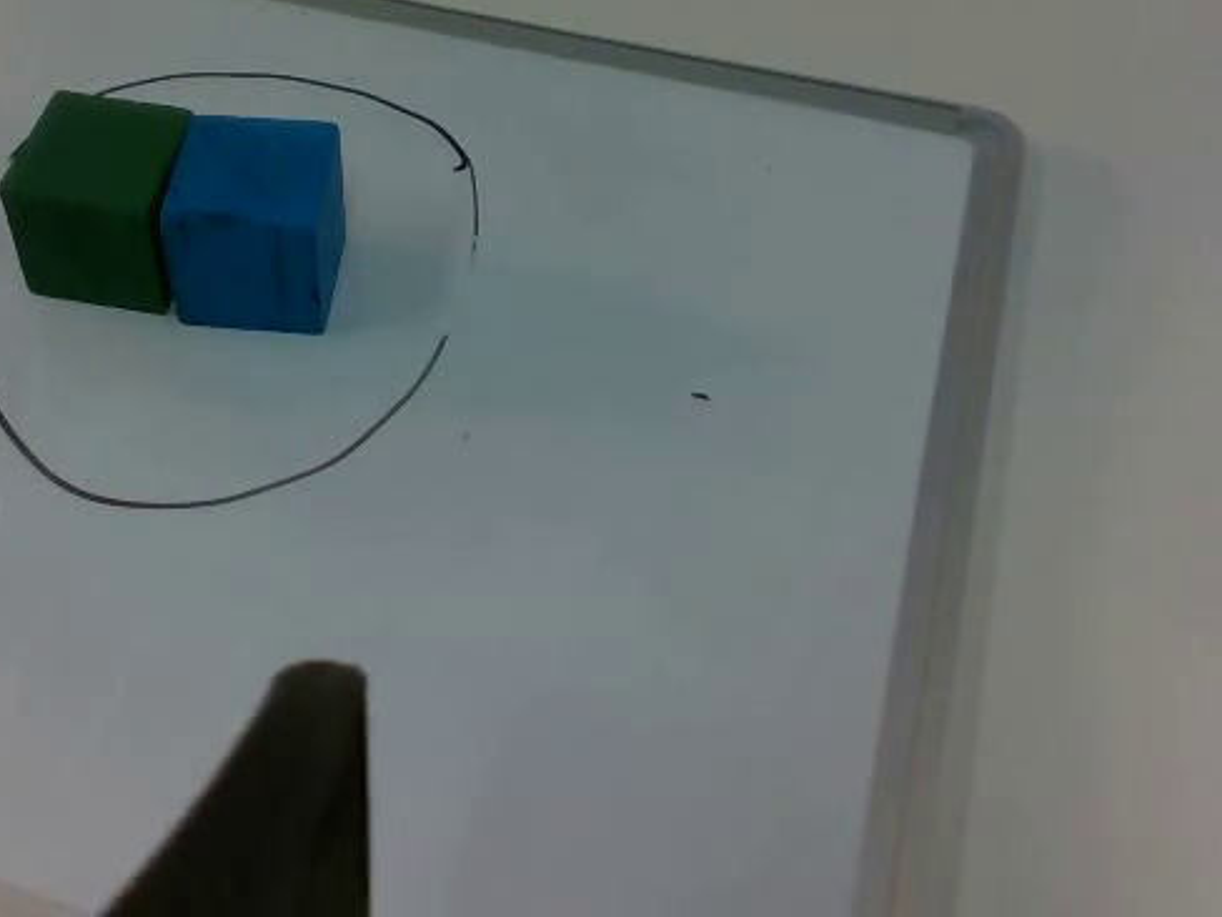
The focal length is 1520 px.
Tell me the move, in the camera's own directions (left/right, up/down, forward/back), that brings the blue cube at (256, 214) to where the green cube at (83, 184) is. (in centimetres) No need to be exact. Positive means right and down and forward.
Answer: -5, -1, 1
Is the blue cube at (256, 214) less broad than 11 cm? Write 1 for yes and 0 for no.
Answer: 1
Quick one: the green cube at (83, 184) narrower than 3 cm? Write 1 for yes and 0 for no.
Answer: 0
